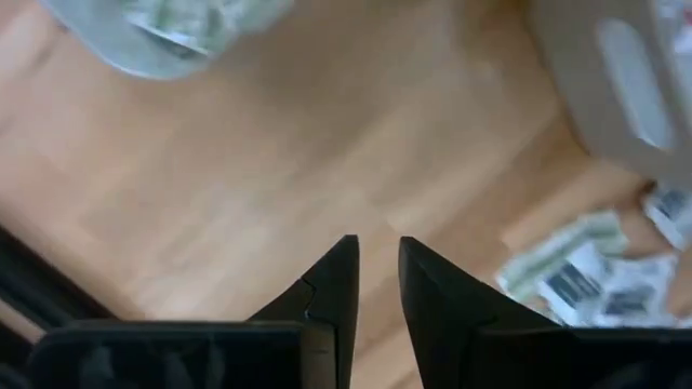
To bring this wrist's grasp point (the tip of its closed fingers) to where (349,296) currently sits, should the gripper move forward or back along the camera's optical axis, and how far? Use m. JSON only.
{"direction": "back", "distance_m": 0.038}

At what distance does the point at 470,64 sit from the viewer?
0.192 m

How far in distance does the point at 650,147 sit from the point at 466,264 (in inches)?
4.51

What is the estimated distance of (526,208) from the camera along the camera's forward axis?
21.8 cm

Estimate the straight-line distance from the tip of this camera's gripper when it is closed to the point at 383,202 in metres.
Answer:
0.104

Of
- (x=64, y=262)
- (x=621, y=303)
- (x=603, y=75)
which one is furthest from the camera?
(x=621, y=303)

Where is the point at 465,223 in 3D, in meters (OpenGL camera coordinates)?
(0.073, -0.016, -0.219)

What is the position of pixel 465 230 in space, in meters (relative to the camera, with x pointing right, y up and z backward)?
(0.074, -0.021, -0.220)

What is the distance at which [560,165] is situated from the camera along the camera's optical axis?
21.2 centimetres

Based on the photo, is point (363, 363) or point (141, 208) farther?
point (363, 363)

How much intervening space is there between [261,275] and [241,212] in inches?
1.68

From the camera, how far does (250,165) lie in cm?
20.0

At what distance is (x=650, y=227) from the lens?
0.226 m

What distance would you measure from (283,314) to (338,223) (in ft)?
0.501

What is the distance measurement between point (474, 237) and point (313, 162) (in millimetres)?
111

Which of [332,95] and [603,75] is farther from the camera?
[332,95]

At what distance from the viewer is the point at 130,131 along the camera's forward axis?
0.625 ft

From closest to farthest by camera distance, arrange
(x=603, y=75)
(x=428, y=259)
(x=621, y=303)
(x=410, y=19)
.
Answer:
(x=428, y=259)
(x=603, y=75)
(x=410, y=19)
(x=621, y=303)

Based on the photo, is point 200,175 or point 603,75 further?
point 200,175

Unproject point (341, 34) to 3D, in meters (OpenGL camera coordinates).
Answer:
(-0.004, 0.086, -0.184)

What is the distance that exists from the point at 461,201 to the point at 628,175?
107 millimetres

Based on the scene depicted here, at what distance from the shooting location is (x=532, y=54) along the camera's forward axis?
19.2 cm

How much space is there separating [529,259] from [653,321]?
0.353 ft

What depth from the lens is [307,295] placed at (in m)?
0.068

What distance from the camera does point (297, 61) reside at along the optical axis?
186 millimetres

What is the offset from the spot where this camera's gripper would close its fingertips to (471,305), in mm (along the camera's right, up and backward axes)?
(13, -1, 45)

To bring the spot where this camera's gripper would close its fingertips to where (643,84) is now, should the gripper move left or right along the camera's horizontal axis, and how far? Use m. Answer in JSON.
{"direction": "right", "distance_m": 0.101}
